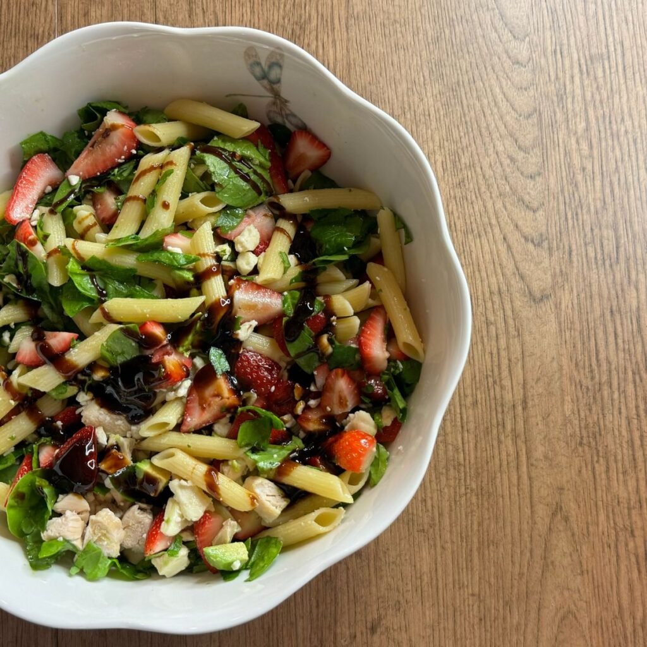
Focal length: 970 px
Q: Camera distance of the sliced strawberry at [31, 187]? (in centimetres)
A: 45.0cm
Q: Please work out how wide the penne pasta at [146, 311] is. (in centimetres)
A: 1.0cm
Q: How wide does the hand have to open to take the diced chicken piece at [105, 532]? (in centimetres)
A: 1.8cm
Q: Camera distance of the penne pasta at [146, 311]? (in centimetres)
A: 42.8cm
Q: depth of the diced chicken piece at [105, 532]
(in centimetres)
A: 42.9cm
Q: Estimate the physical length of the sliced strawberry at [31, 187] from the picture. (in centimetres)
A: 3.6cm
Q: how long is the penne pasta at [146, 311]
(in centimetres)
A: 5.0cm
